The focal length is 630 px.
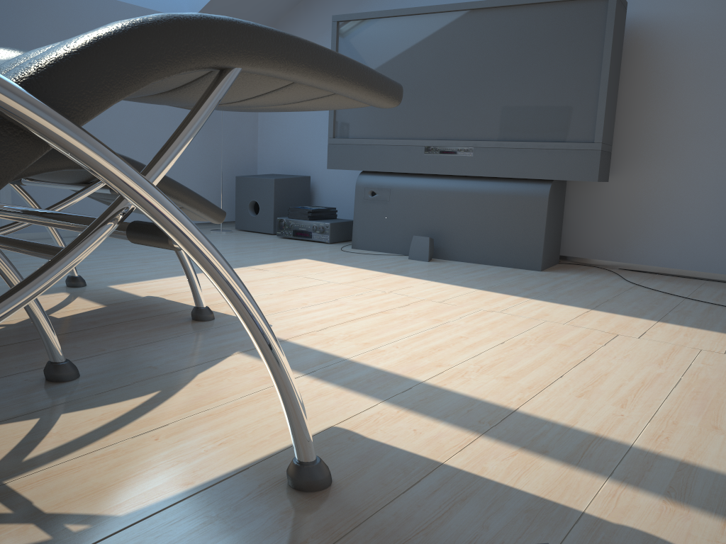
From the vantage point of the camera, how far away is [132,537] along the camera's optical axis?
0.87 meters

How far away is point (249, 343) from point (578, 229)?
254cm

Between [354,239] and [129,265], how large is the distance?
1.45m

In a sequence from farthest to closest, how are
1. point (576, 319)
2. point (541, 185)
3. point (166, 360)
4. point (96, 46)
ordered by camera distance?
point (541, 185)
point (576, 319)
point (166, 360)
point (96, 46)

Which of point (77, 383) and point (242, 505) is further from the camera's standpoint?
point (77, 383)

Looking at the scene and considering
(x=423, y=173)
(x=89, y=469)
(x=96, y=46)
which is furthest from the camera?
(x=423, y=173)

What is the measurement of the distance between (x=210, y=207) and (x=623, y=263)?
2.51 m

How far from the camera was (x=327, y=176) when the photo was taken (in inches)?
189

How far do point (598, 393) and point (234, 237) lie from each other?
3.20 meters

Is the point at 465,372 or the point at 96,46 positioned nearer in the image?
the point at 96,46

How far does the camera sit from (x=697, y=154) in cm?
333

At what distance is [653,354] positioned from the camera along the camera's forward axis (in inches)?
74.5

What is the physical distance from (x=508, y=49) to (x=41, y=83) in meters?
3.16

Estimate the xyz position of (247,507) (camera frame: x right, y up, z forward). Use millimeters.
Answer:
(-175, -358, 956)

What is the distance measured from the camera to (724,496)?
1052 millimetres

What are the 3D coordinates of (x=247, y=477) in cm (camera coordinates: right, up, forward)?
(-19, -34, 105)

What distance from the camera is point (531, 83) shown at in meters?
3.37

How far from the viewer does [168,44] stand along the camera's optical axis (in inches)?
29.4

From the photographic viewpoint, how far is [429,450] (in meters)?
1.18

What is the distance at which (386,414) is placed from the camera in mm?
1340

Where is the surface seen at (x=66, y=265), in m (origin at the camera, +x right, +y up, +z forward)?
(-0.33, 0.01, 0.71)

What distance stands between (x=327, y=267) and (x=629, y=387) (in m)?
1.89
